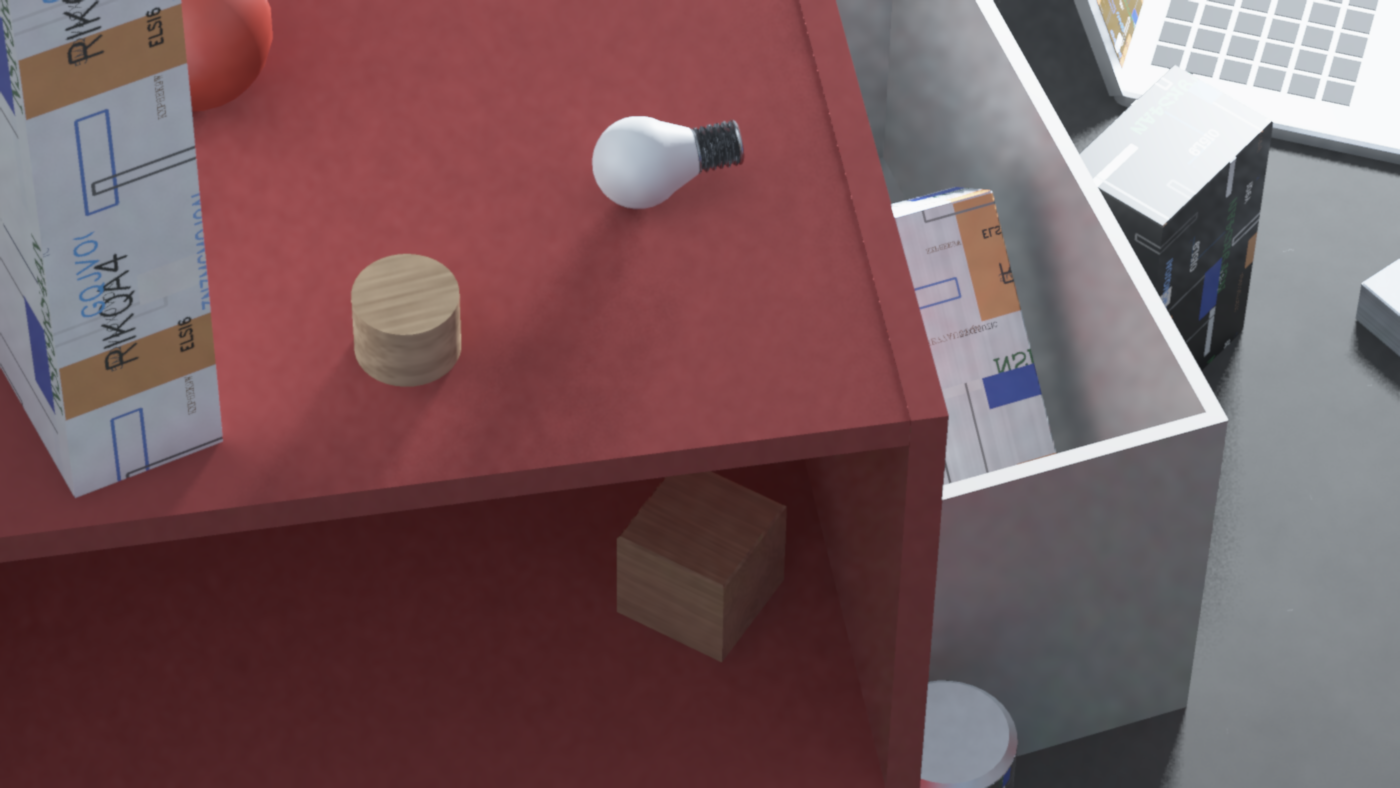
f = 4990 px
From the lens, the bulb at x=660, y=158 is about 1.8 metres away.
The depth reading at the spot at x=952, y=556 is 2.3 metres.
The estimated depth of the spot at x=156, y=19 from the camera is 1.5 metres.
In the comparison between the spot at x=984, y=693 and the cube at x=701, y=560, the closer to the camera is the cube at x=701, y=560.
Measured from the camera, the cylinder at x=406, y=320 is 1.7 metres away.
